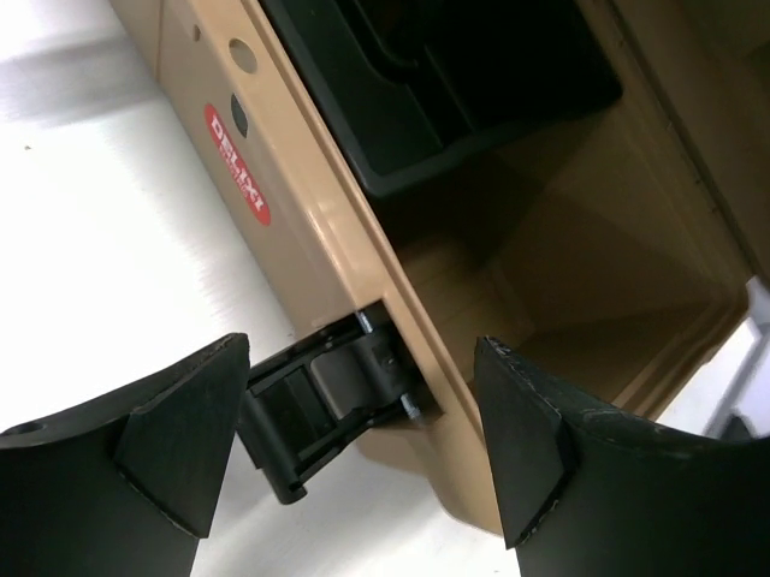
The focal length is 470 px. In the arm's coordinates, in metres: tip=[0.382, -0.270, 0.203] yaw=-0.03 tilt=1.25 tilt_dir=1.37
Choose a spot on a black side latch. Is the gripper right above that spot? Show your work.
Black side latch: at (343, 381)
Going straight down, the gripper lands at: (317, 364)
Offset right in the picture: about 0.010 m
Offset up in the picture: about -0.006 m
Picture right, in the arm's axes = (cos(yaw), sin(yaw)) = (cos(-0.03), sin(-0.03)) = (1.000, -0.030)
Picture up, in the arm's axes = (-sin(yaw), cos(yaw)) = (0.030, 1.000)
Move = offset right * picture right + offset up * picture up = 0.010 * (1.000, -0.030) + (-0.006) * (0.030, 1.000) = (0.010, -0.006) m
Goal = tip + move = (0.382, -0.270) + (0.010, -0.006) = (0.392, -0.276) m
Distance to move = sqrt(0.010^2 + (-0.006)^2) = 0.012 m
Lined up (within 0.02 m)? 0.012 < 0.02, so yes
